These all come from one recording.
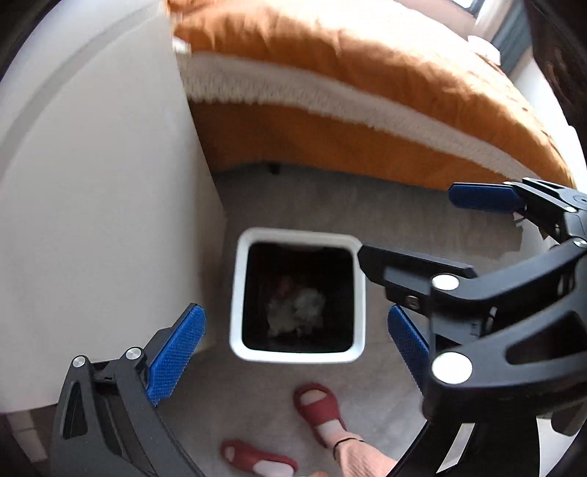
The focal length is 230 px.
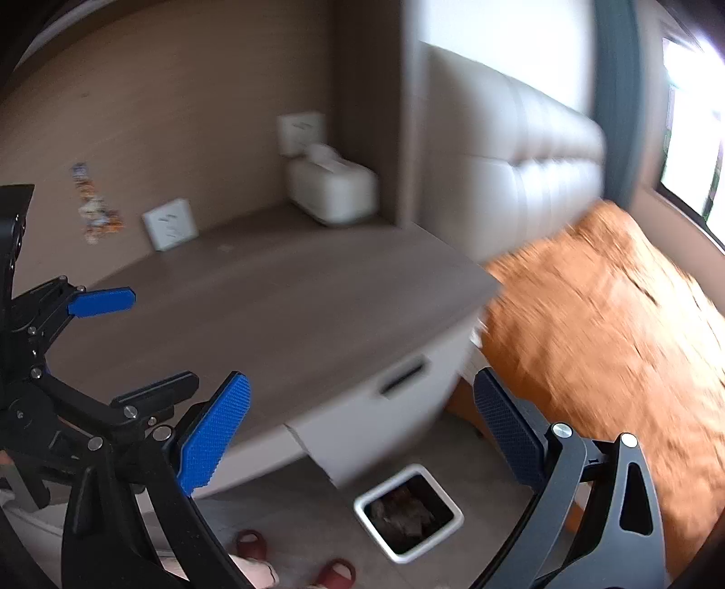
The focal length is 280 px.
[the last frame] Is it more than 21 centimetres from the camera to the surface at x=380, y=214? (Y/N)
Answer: Y
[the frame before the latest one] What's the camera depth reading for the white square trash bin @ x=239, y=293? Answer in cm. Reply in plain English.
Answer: The distance from the camera to the white square trash bin @ x=239, y=293 is 32.6 centimetres.
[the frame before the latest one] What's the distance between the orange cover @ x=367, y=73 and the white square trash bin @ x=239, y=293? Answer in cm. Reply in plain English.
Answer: The orange cover @ x=367, y=73 and the white square trash bin @ x=239, y=293 sit about 43.1 centimetres from each other.
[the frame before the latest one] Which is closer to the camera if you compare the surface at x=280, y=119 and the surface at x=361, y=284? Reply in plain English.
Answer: Of the surface at x=280, y=119 and the surface at x=361, y=284, nearest the camera position is the surface at x=361, y=284.
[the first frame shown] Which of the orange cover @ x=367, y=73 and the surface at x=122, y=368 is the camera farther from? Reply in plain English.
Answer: Comparing the surface at x=122, y=368 and the orange cover @ x=367, y=73, the more distant object is the orange cover @ x=367, y=73.
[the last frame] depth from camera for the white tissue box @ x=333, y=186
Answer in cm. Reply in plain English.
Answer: The camera sees the white tissue box @ x=333, y=186 at a depth of 41.6 centimetres.
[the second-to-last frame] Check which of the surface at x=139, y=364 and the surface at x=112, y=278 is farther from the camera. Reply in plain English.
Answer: Given the surface at x=139, y=364 and the surface at x=112, y=278, the farther one from the lens is the surface at x=112, y=278.
